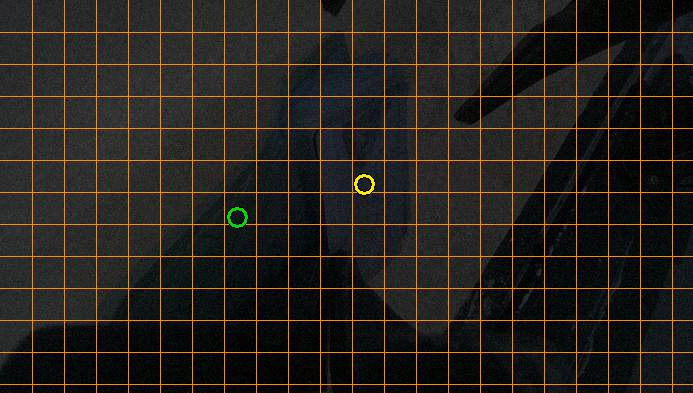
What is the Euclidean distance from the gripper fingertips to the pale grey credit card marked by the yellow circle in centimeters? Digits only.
3
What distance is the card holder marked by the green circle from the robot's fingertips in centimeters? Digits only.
5
